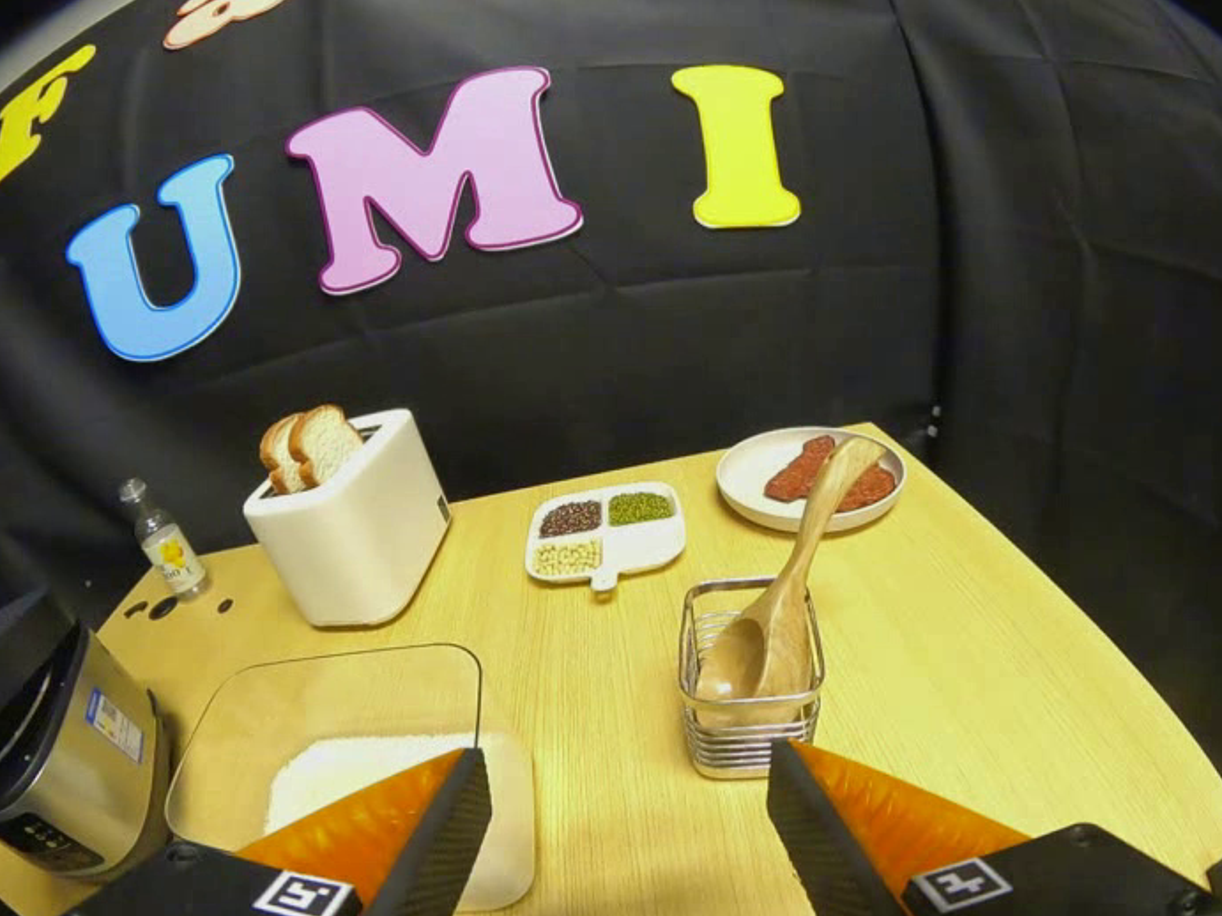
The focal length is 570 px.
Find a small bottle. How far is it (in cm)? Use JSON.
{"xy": [165, 543], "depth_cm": 57.7}
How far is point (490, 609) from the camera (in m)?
0.533
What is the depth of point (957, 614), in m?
0.401
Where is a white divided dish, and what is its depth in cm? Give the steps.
Location: (628, 549)
Edges: (525, 552), (685, 526)
Size in pixels = √((685 − 525)² + (552 − 526)²) = 162 px
Actual size ≈ 17.2 cm
Distance from the camera = focal length × actual size / size in pixels = 570 × 17.2 / 162 = 60.5 cm
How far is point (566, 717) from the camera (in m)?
0.395
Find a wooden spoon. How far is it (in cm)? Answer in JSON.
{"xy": [754, 664], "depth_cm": 31.1}
